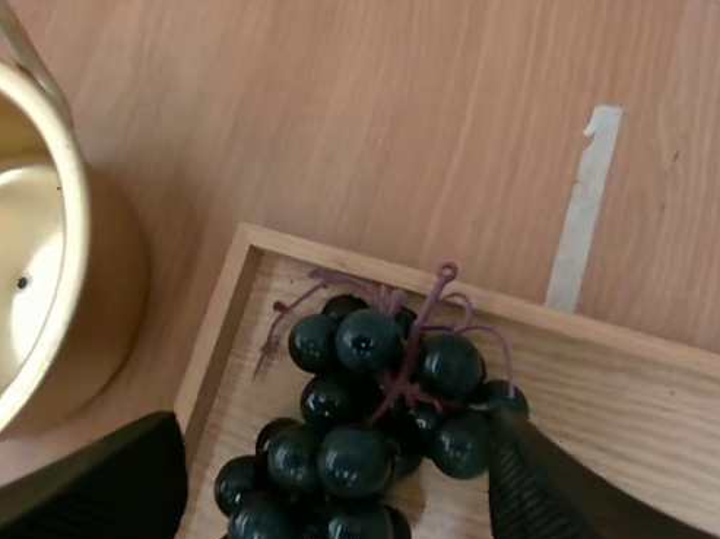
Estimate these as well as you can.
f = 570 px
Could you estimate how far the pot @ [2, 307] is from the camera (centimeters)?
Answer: 26.6
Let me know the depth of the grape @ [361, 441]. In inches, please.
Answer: 6.4
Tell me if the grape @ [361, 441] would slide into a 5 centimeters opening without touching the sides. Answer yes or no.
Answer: Yes.
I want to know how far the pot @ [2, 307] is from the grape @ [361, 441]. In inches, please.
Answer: 8.2
